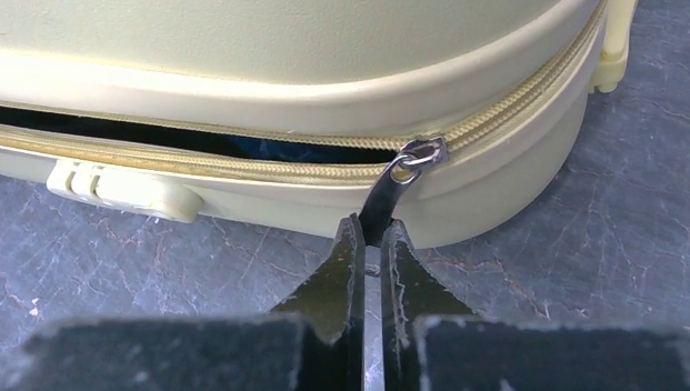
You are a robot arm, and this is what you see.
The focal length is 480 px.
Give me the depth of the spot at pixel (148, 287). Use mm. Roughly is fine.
Around 300 millimeters.
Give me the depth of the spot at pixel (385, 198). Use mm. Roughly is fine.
Around 136 millimeters.
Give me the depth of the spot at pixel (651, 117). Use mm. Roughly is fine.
Around 250 millimeters.
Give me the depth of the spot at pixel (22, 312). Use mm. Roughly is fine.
Around 320 millimeters.
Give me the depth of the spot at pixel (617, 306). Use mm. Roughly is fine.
Around 213 millimeters.
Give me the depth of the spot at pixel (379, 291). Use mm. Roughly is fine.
Around 89 millimeters.
